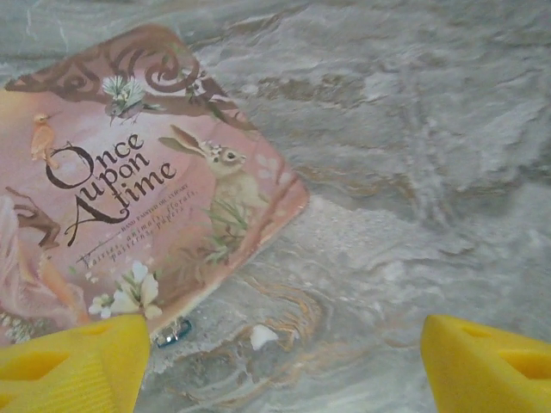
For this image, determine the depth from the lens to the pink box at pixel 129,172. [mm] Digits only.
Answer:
206
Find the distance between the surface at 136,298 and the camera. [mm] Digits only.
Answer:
185
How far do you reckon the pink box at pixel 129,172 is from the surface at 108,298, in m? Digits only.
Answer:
0.075
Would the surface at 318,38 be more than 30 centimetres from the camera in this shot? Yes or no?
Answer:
yes
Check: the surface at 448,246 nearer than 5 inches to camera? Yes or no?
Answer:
no
